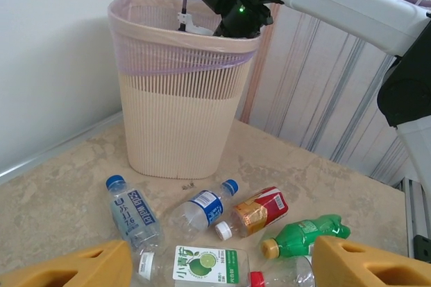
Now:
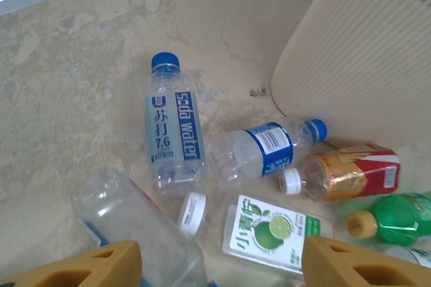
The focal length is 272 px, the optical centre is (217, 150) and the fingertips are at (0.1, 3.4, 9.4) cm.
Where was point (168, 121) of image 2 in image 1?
[129, 209]
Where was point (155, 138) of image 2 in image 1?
[124, 221]
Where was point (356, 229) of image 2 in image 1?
[266, 252]
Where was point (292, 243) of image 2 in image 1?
[218, 269]
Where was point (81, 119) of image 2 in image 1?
[67, 228]
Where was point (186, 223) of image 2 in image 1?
[142, 269]
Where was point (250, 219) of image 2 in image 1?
[185, 259]
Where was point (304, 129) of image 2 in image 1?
[223, 187]
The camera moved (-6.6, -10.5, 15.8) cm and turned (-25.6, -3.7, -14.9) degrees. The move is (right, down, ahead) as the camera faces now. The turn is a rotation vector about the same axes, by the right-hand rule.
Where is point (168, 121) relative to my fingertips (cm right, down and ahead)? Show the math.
Match in image 1: (129, 209)
Lens distortion: small
Corrected for the turn = (129, 209) rotated by (25.6, 3.7, 14.9) degrees = (150, 64)
Parallax in y = 64 − 121 = -57 px
Pixels from centre = 64 − 150 = -86 px
Depth = (focal length × move down − pixels from centre × move ahead) / parallax = (272 × (-10.5) − (-86) × 15.8) / (-57) = (-2856 − (-1358.8)) / (-57) = -1497.2 / (-57) = 26.3 cm
Right of the camera = (x − centre x) × depth / focal length = (168 − 217) × 26.3 / 272 = -4.7 cm
Down from the camera = (y − centre y) × depth / focal length = (121 − 150) × 26.3 / 272 = -2.8 cm
From the fingertips = (right, down, depth) − fingertips = (-4.7, -2.8, 26.3) − (0.1, 3.4, 9.4) = (-4.8, -6.2, 16.9) cm
Between the fingers? no
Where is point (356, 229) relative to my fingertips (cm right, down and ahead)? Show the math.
Match in image 1: (266, 252)
Lens distortion: small
Corrected for the turn = (266, 252) rotated by (25.6, 3.7, 14.9) degrees = (269, 138)
Parallax in y = 138 − 229 = -91 px
Pixels from centre = 138 − 150 = -12 px
Depth = (focal length × move down − pixels from centre × move ahead) / parallax = (272 × (-10.5) − (-12) × 15.8) / (-91) = (-2856 − (-189.6)) / (-91) = -2666.4 / (-91) = 29.3 cm
Right of the camera ≈ 15.2 cm
Down from the camera ≈ 8.6 cm
From the fingertips = (right, down, depth) − fingertips = (15.2, 8.6, 29.3) − (0.1, 3.4, 9.4) = (15.1, 5.2, 19.9) cm
Between the fingers? no
